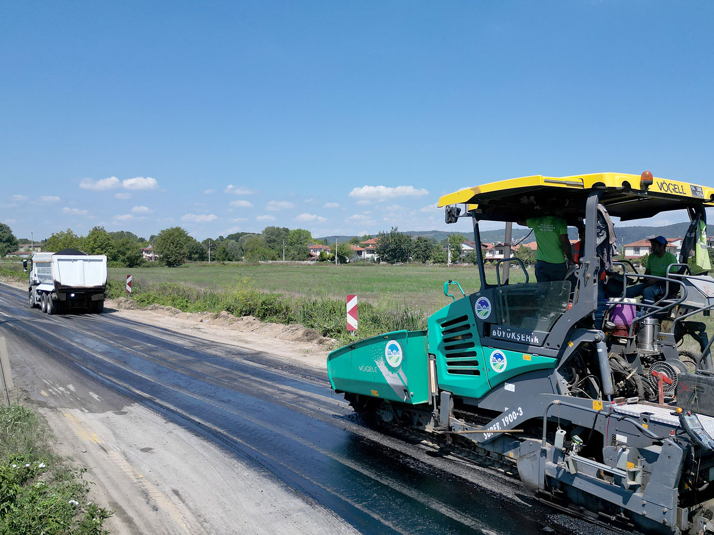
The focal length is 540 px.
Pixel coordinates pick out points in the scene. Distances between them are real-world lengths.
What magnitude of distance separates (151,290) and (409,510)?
26011 mm

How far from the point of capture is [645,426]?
3.82 meters

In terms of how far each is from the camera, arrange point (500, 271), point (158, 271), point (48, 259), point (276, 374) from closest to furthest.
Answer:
1. point (500, 271)
2. point (276, 374)
3. point (48, 259)
4. point (158, 271)

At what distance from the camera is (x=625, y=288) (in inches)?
181

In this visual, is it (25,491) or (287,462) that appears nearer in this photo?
(25,491)

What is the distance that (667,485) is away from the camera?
11.7ft

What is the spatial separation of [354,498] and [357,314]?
28.9 feet

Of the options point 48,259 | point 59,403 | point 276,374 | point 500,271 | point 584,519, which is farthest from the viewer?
point 48,259

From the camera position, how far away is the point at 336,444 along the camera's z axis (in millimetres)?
6744

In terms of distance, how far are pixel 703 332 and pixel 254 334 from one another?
13.6 m

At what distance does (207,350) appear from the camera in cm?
1405

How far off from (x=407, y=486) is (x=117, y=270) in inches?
2657

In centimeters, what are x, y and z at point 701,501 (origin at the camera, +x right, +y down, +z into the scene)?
(275, 187, 411)

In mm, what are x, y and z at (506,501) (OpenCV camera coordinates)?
(1393, 2180, 4903)

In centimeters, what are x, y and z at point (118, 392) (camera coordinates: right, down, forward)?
(-419, 220, 980)

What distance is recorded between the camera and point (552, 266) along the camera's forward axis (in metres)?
5.11

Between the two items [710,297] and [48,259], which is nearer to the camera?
[710,297]

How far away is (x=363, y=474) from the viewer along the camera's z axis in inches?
227

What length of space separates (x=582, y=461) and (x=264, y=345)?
11392 millimetres

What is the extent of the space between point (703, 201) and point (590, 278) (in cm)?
181

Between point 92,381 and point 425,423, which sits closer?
point 425,423

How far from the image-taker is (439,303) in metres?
21.9

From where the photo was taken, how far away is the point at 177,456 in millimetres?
6453
